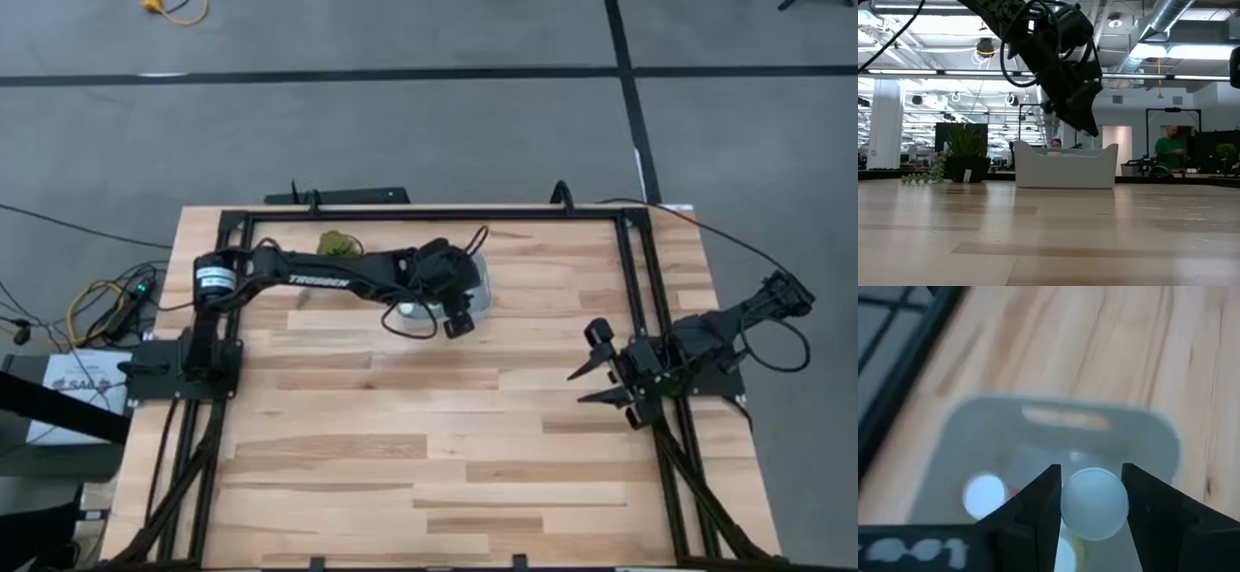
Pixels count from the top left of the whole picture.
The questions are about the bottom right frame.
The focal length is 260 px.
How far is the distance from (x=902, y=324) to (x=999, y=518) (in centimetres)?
189.0

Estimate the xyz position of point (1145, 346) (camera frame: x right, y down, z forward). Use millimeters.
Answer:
(95, -81, 245)

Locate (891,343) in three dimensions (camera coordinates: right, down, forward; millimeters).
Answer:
(-907, -500, 1572)

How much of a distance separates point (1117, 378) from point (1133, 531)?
6.91 inches

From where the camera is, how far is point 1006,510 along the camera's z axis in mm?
68

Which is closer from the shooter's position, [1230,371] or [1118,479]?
[1118,479]

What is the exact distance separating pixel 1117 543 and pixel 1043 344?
0.678 feet

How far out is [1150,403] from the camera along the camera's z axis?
222mm

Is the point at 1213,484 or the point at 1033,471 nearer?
the point at 1213,484

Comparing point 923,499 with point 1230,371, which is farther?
point 1230,371

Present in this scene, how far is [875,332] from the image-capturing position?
1.651 meters

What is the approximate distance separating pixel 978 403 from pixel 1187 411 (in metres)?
0.169

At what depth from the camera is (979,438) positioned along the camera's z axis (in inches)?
7.75

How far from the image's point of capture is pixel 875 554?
0.038 meters

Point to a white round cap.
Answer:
[1094,504]

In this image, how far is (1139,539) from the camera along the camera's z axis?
84 mm

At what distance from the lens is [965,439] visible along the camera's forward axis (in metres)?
0.185

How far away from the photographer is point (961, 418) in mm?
176
